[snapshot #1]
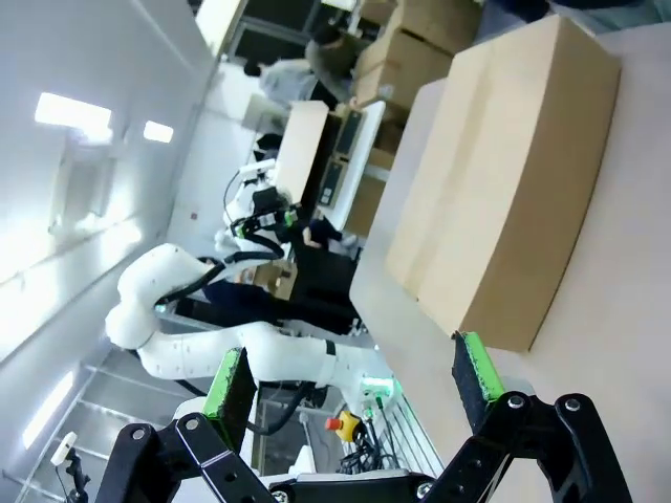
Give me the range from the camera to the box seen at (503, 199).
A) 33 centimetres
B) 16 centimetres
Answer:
A
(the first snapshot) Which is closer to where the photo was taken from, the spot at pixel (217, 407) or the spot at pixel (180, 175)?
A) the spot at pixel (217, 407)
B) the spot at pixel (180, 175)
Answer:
A
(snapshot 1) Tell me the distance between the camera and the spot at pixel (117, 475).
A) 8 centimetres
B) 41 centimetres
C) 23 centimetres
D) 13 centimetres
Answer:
A
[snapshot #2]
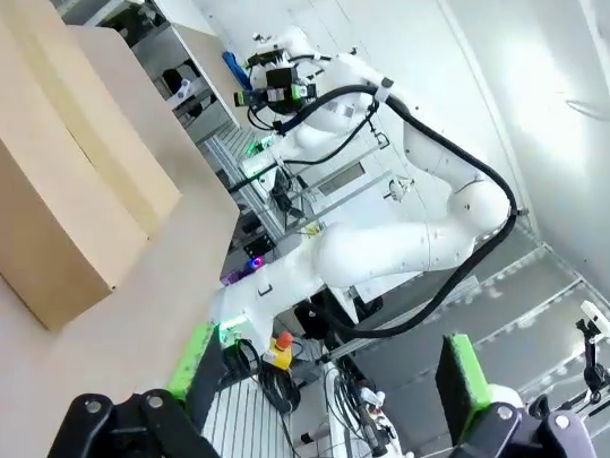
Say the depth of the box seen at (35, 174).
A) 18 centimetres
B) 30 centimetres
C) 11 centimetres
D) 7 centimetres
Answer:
B
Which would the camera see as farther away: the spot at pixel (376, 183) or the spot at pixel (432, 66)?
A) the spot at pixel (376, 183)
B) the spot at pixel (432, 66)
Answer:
B
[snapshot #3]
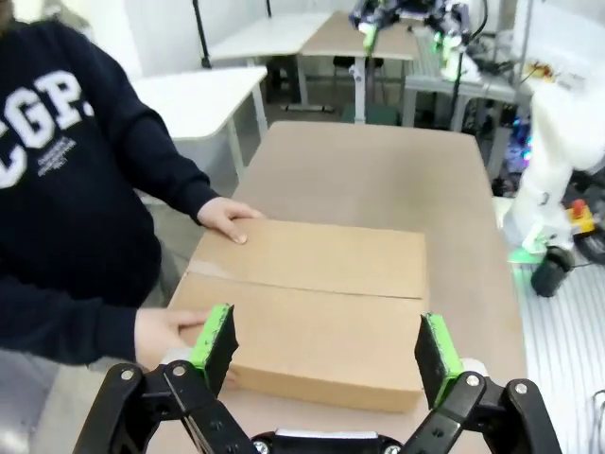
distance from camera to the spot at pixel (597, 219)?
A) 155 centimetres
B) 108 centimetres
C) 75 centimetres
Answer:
C
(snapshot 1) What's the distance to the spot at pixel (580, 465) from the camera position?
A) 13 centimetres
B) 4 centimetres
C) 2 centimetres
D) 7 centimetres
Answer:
D
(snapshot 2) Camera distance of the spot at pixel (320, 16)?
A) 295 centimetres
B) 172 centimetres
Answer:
A
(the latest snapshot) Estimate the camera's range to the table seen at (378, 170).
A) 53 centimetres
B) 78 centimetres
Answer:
B
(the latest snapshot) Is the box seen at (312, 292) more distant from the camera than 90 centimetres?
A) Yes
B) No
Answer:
B
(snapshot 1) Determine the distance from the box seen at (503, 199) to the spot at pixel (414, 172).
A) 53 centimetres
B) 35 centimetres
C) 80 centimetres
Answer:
A
